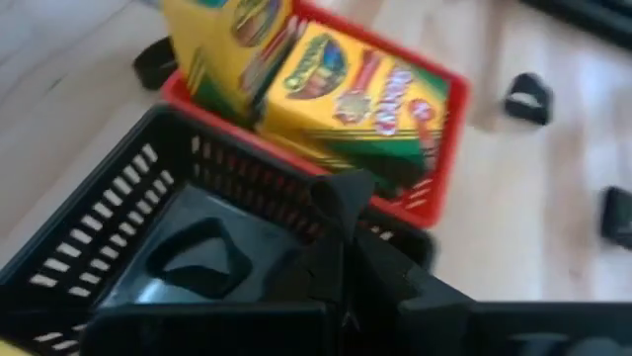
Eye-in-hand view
Between the surface at x=496, y=101 and the surface at x=397, y=194, which is at greater depth?
[1] the surface at x=496, y=101 [2] the surface at x=397, y=194
=> 1
Between the surface at x=156, y=55 and the surface at x=510, y=180, which is at greater depth?
[1] the surface at x=510, y=180 [2] the surface at x=156, y=55
=> 1
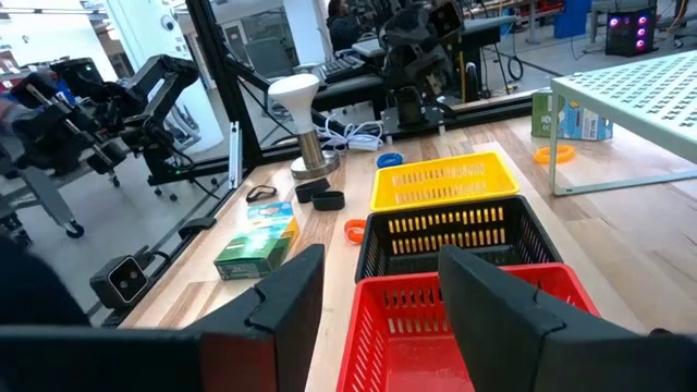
Between the surface at x=584, y=22 and the surface at x=671, y=356, which is at greater depth?
[1] the surface at x=671, y=356 [2] the surface at x=584, y=22
=> 2
Between the surface at x=63, y=242 and the surface at x=675, y=80, which is at greater depth?
[1] the surface at x=675, y=80 [2] the surface at x=63, y=242
=> 2
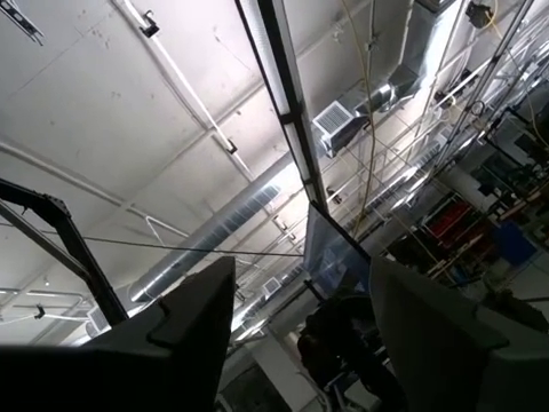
Between the surface at x=95, y=117 and the surface at x=108, y=167, which is at greater depth?
[1] the surface at x=95, y=117 [2] the surface at x=108, y=167
=> 2
Between the surface at x=14, y=132 and the surface at x=281, y=216, which is at greater depth?
[1] the surface at x=281, y=216 [2] the surface at x=14, y=132
=> 1
